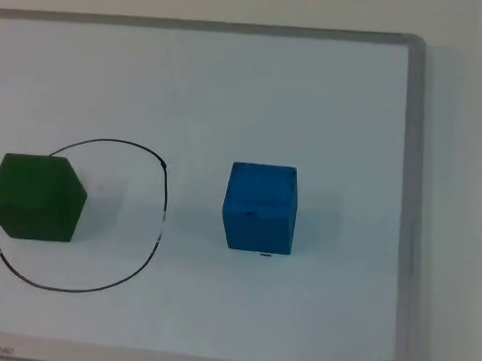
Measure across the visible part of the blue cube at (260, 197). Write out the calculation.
Actual size ≈ 6.8 cm
Edges: (255, 251), (264, 164)
Apparent size = √((264 − 255)² + (251 − 164)²) = 87 px
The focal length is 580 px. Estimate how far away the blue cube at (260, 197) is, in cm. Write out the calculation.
Distance = focal length × actual size ÷ apparent size = 580 × 6.8 ÷ 87 = 45.3 cm
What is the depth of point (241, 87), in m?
0.562
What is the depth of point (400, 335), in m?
0.415
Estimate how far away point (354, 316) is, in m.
0.424
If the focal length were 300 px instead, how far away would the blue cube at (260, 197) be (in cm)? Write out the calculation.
Distance = focal length × actual size ÷ apparent size = 300 × 6.8 ÷ 87 = 23.4 cm
